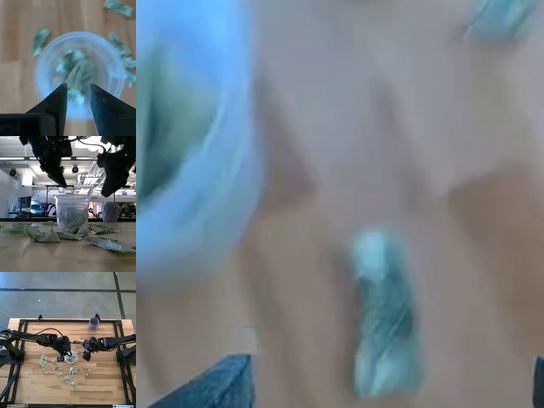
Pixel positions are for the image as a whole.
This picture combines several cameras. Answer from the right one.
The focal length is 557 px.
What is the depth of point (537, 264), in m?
0.21
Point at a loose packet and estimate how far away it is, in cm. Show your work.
Position in the image: (383, 314)
Endpoints: (386, 233), (386, 393)
Size in pixels = 393 - 233 = 160 px
Physical size ≈ 6.0 cm
Depth = focal length × physical size / size in pixels = 557 × 6.0 / 160 = 20.9 cm
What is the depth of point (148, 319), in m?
0.21
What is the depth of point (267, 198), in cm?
22.2
